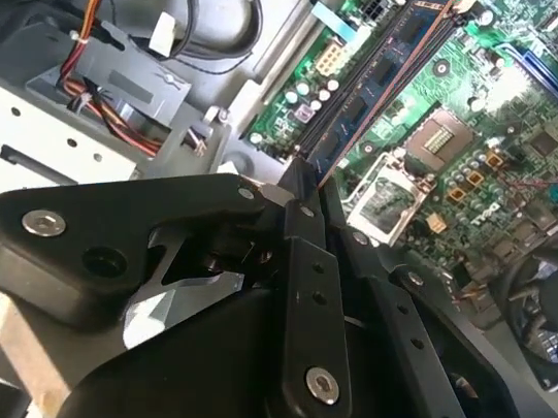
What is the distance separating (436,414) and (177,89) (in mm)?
223

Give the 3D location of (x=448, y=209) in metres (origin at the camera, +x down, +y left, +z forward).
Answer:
(0.000, -0.142, 0.335)

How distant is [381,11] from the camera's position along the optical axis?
244mm

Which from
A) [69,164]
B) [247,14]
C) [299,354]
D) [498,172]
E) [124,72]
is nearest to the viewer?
[299,354]

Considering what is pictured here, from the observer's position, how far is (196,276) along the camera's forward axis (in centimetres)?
10.6

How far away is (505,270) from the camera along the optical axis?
30.7cm

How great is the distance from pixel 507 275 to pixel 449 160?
0.321 ft

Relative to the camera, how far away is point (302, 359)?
0.065 metres

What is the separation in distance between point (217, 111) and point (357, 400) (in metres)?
0.247

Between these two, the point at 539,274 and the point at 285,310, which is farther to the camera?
the point at 539,274

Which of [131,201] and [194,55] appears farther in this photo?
[194,55]

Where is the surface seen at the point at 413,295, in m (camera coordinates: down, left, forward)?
(0.023, -0.035, 0.106)

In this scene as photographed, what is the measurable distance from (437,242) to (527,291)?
0.086 meters

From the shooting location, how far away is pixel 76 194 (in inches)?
3.14

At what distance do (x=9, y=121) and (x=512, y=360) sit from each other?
0.335 m

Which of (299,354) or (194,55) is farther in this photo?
(194,55)

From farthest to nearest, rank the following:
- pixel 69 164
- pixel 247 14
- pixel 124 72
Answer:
pixel 247 14
pixel 124 72
pixel 69 164

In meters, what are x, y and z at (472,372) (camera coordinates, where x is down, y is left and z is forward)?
(0.037, -0.044, 0.091)

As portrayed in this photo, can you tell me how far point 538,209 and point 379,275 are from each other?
290 mm

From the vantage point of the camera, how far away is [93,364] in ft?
0.210

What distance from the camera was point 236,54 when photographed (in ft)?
0.909

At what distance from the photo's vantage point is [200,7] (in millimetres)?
271

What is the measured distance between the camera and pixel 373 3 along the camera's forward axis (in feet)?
0.790
